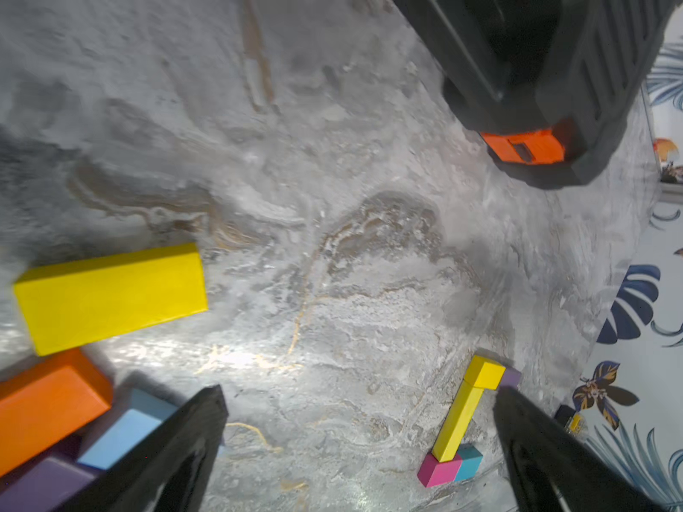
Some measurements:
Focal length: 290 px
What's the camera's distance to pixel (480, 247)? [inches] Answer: About 11.0 inches.
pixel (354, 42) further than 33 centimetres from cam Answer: No
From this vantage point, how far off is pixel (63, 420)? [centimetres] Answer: Somewhere near 13.2 centimetres.
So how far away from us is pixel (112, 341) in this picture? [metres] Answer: Pixel (112, 341) sits about 0.144 metres away.
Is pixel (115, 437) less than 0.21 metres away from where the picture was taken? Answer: Yes
